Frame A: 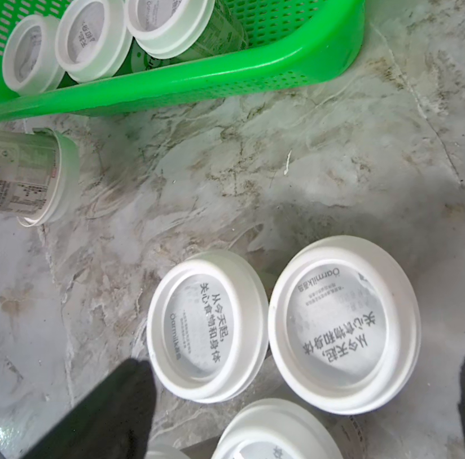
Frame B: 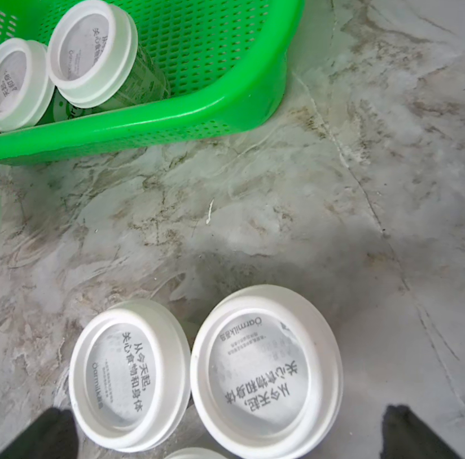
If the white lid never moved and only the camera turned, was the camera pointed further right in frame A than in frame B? No
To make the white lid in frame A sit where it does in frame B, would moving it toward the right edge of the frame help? No
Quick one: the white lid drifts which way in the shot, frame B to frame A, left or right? Right
